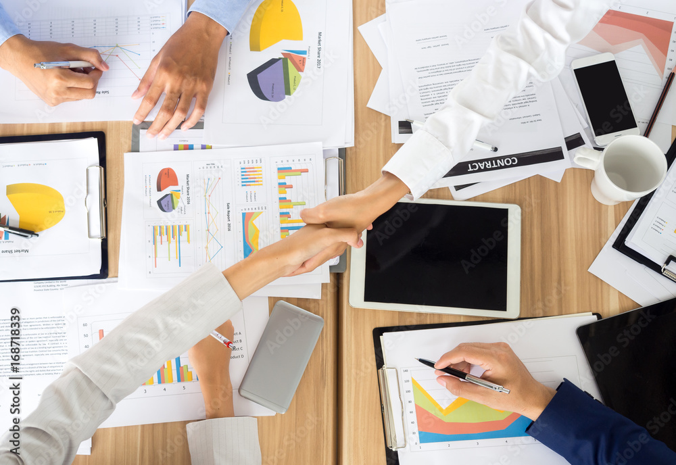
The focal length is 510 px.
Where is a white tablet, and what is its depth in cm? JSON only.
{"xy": [440, 259], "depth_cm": 71.0}
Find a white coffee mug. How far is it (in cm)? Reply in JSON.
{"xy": [624, 169], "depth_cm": 71.5}
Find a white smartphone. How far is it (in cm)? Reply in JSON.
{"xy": [604, 98], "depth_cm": 74.1}
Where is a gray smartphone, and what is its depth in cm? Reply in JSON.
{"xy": [281, 357], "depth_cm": 69.8}
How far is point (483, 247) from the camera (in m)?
0.712
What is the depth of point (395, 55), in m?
0.766
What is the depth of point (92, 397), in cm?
60.0
